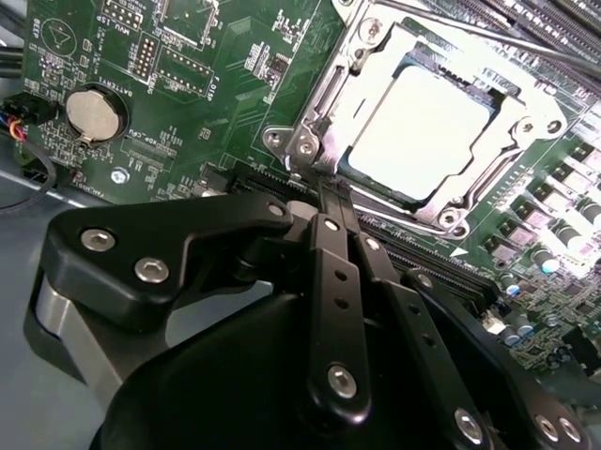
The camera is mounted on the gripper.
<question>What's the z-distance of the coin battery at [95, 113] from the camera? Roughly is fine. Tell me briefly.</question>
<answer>The distance from the camera to the coin battery at [95, 113] is 14 centimetres.</answer>
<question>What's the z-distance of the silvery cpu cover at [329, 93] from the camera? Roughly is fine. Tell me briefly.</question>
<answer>The distance from the camera to the silvery cpu cover at [329, 93] is 13 centimetres.</answer>
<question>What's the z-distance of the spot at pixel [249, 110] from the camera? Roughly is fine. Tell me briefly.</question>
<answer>The distance from the camera to the spot at pixel [249, 110] is 14 centimetres.</answer>
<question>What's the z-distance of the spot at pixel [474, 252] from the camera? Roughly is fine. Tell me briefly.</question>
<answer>The distance from the camera to the spot at pixel [474, 252] is 18 centimetres.</answer>
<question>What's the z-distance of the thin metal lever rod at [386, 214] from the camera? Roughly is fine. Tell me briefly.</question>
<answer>The distance from the camera to the thin metal lever rod at [386, 214] is 16 centimetres.</answer>
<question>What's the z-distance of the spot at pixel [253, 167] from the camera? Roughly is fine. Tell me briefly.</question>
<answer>The distance from the camera to the spot at pixel [253, 167] is 16 centimetres.</answer>
